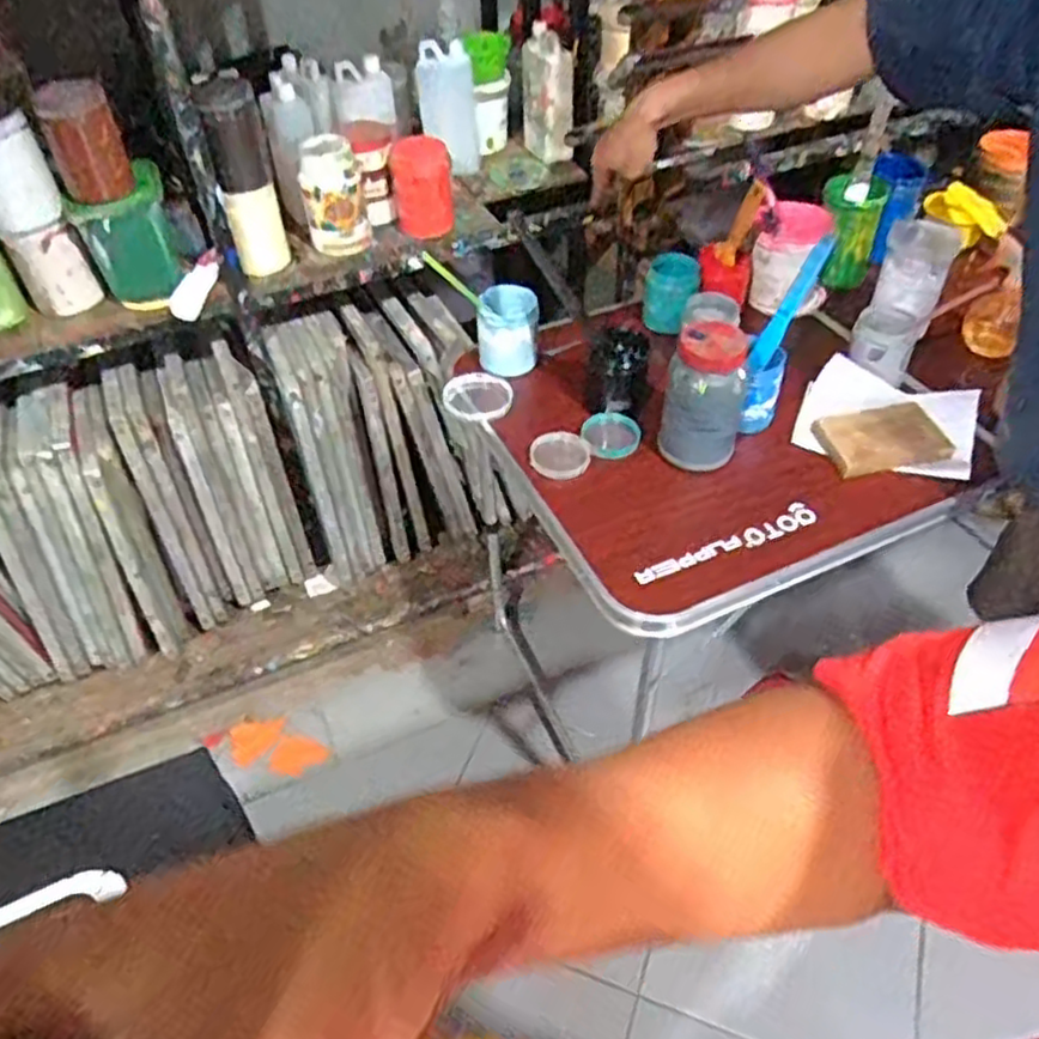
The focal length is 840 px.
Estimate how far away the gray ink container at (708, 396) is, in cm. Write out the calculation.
Endpoints: (717, 319), (688, 472)
Real size: about 20.0 cm
Apparent size = sqrt((717 - 688)^2 + (472 - 319)^2) = 156 px
Distance = focal length * real size / apparent size = 840 * 20.0 / 156 = 107.7 cm
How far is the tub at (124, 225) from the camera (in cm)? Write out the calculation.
Endpoints: (140, 159), (143, 311)
Real size: about 22.5 cm
Apparent size = sqrt((143 - 140)^2 + (311 - 159)^2) = 152 px
Distance = focal length * real size / apparent size = 840 * 22.5 / 152 = 124.3 cm
